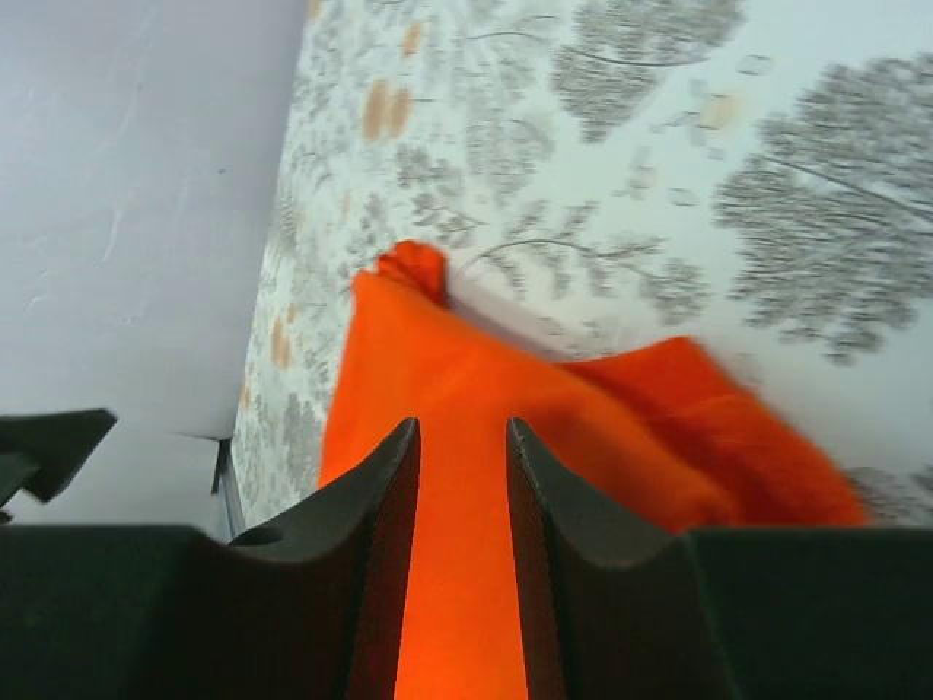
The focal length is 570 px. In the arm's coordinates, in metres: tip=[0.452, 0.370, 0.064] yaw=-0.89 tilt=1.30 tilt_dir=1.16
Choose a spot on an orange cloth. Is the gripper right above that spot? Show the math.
Orange cloth: at (649, 423)
Where the gripper would land: (567, 431)
Offset right in the picture ≈ 0.024 m
Offset up in the picture ≈ 0.001 m
Picture right, in the arm's axes = (cos(yaw), sin(yaw)) = (cos(-0.89), sin(-0.89)) = (0.629, -0.777)
Picture up, in the arm's axes = (-sin(yaw), cos(yaw)) = (0.777, 0.629)
Move = offset right × picture right + offset up × picture up = 0.024 × (0.629, -0.777) + 0.001 × (0.777, 0.629) = (0.016, -0.018) m
Goal = tip + move = (0.452, 0.370) + (0.016, -0.018) = (0.468, 0.352) m
Length of the move = √(0.016² + (-0.018)²) = 0.024 m
Lined up (within 0.02 m)? 0.024 ≥ 0.02, so no
